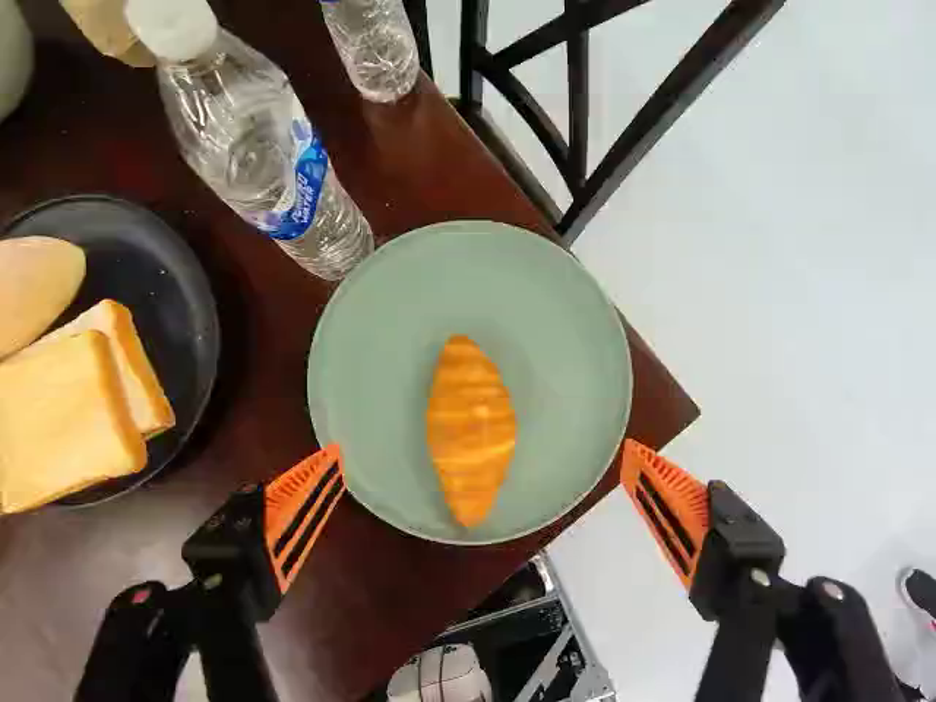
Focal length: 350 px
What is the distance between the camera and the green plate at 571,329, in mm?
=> ~289 millimetres
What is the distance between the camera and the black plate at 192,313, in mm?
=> ~286 millimetres
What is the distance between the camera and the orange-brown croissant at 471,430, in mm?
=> ~248 millimetres
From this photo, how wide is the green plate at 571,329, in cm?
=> ~25.6 centimetres
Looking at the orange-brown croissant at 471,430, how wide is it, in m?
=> ~0.064 metres
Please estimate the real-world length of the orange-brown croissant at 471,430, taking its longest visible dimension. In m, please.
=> ~0.138 metres
